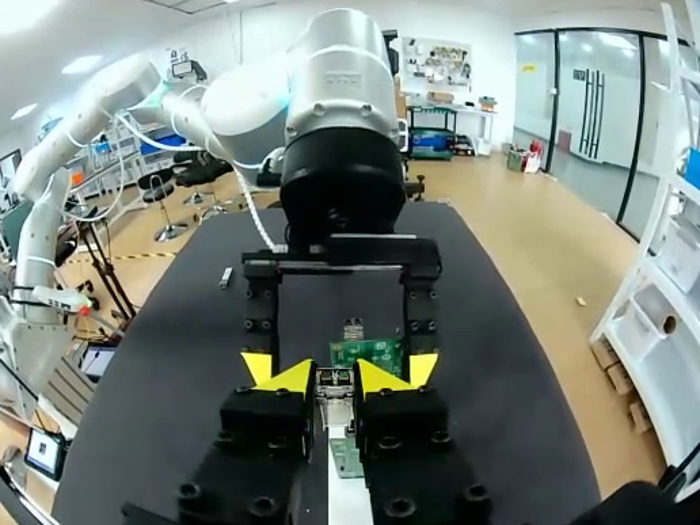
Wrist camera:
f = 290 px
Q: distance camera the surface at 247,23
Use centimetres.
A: 273.7
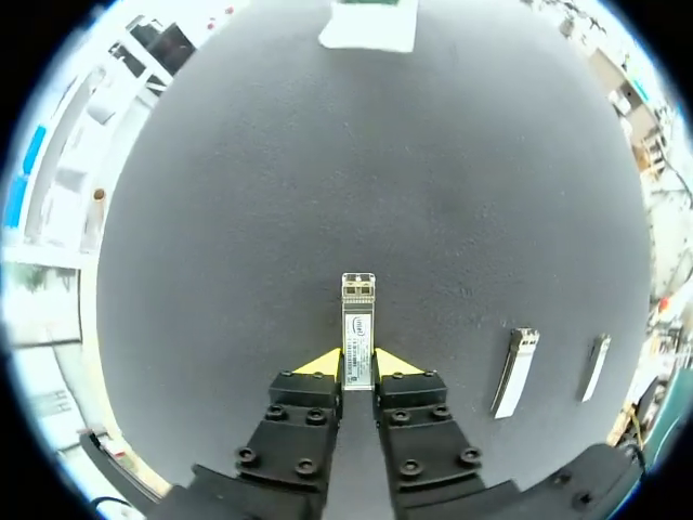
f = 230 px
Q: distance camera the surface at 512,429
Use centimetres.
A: 9.5
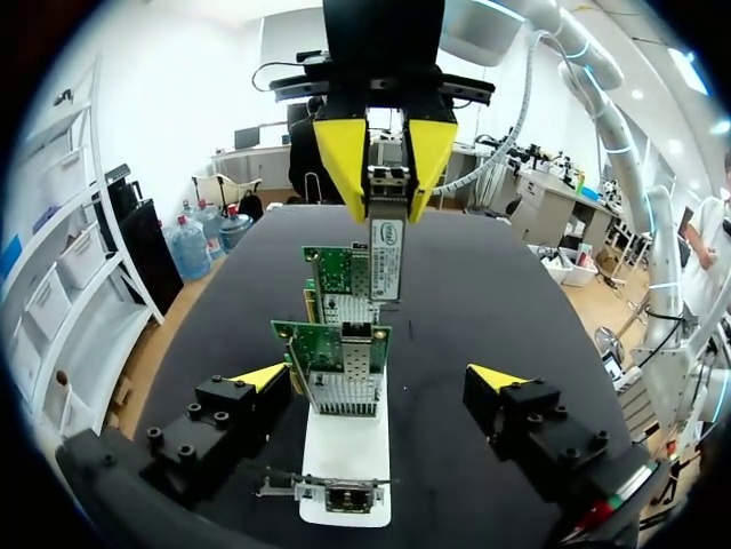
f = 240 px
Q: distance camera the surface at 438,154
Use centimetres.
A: 11.4
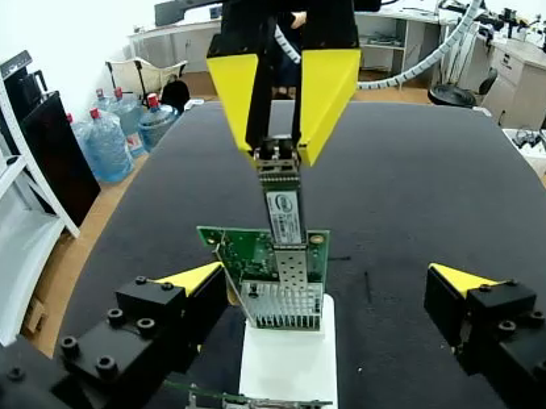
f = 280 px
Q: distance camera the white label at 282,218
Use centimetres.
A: 11.8
